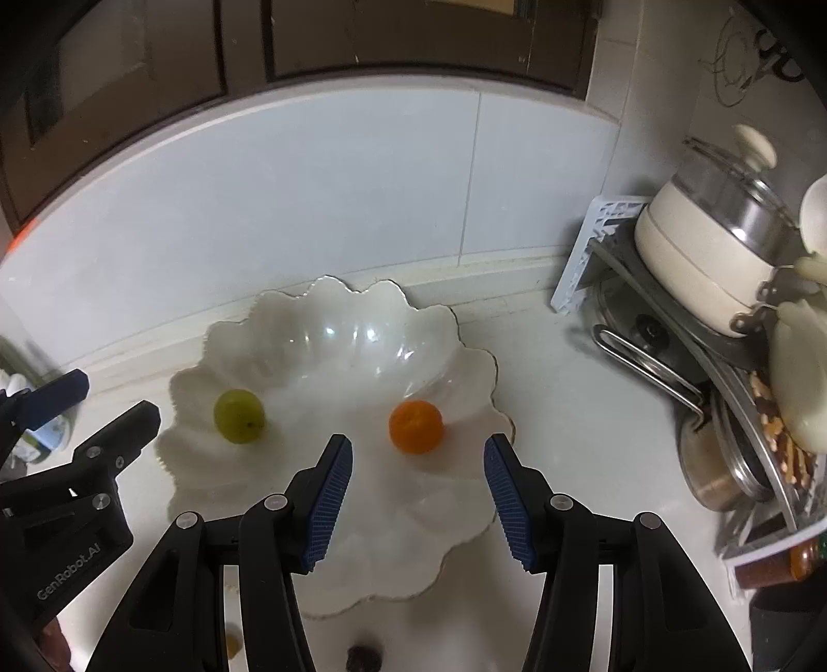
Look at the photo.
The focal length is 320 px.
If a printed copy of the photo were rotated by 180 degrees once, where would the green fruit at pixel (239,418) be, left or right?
right
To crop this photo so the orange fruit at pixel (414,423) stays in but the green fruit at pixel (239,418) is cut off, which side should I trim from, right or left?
left
